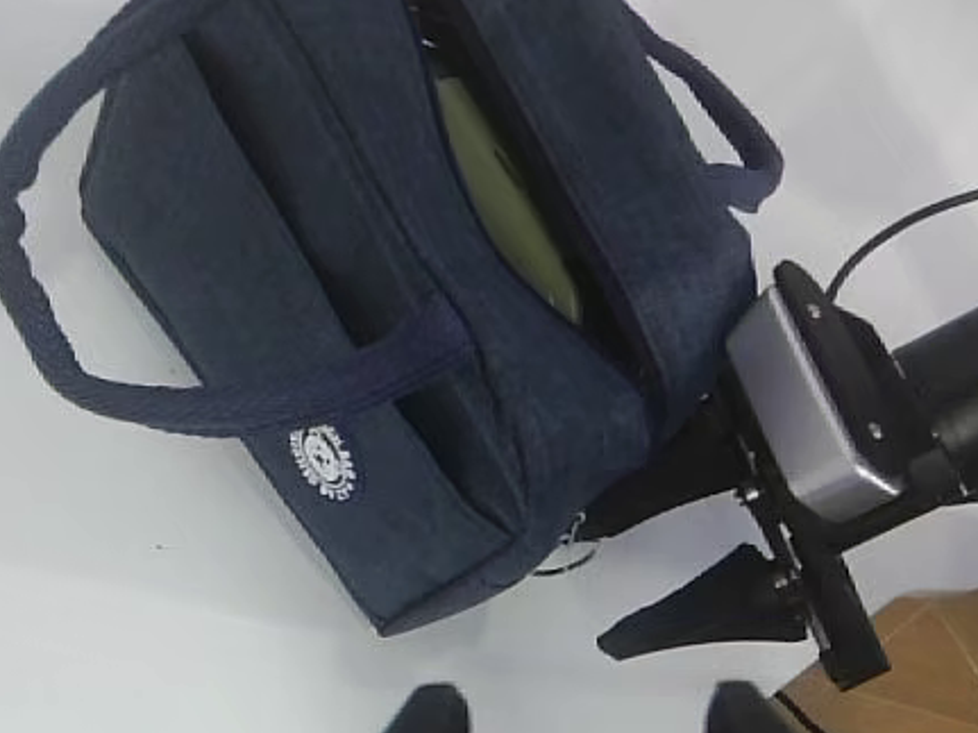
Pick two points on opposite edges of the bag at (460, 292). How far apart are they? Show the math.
Physical size ≈ 18.9 cm
Edges: (125, 8), (649, 453)
Size in pixels = √((649 - 125)² + (453 - 8)²) = 687 px
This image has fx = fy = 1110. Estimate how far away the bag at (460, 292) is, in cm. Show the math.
Distance = focal length × physical size / size in pixels = 1110 × 18.9 / 687 = 30.5 cm
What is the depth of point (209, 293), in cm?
36.5
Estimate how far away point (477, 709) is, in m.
0.44
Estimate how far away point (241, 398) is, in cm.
29.1
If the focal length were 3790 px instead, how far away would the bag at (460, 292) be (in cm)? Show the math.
Distance = focal length × physical size / size in pixels = 3790 × 18.9 / 687 = 104.3 cm
